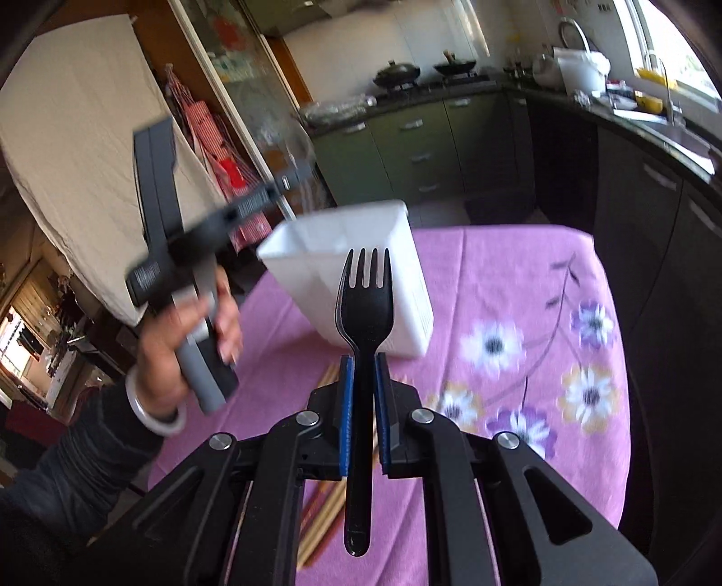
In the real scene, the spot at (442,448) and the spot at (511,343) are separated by 9.8 in, point to point.
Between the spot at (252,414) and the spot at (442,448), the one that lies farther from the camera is the spot at (252,414).
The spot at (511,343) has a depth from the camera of 10.4 in.
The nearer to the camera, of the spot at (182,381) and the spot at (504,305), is the spot at (182,381).
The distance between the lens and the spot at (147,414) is 6.9 in.
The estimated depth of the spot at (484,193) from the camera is 65.6 in.
